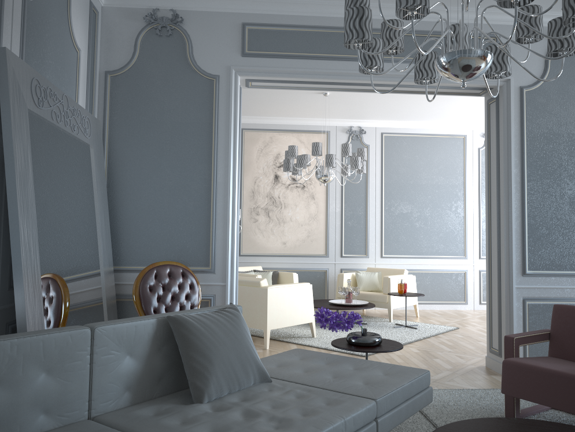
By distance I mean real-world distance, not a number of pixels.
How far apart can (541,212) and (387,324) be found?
262cm

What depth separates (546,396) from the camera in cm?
257

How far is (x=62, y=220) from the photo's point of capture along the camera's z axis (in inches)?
107

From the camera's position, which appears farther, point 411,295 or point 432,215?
point 432,215

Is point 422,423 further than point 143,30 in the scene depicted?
No

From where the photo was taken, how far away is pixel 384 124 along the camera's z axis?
7545 millimetres

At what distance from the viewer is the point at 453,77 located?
2106mm

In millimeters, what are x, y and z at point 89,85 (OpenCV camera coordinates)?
(-1345, -884, 3477)

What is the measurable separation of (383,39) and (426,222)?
538 centimetres

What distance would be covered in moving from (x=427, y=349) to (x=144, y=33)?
360 centimetres

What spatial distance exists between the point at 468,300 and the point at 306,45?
5138mm

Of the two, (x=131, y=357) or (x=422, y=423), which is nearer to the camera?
(x=131, y=357)

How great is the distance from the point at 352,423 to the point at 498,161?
2.79 metres

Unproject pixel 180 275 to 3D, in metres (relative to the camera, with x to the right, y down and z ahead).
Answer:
(-0.72, 0.40, 3.47)

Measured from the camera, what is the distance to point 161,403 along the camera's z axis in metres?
1.92

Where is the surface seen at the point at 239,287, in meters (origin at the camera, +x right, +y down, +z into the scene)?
(-0.47, 0.69, 4.95)

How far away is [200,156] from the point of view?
12.2 feet

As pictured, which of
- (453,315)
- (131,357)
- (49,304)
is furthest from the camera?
(453,315)

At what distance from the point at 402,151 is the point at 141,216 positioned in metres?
4.86

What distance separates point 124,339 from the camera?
6.21ft

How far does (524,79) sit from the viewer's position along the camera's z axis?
3.92m

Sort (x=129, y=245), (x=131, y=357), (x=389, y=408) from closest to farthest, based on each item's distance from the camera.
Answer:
(x=131, y=357) → (x=389, y=408) → (x=129, y=245)

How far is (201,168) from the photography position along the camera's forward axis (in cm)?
371
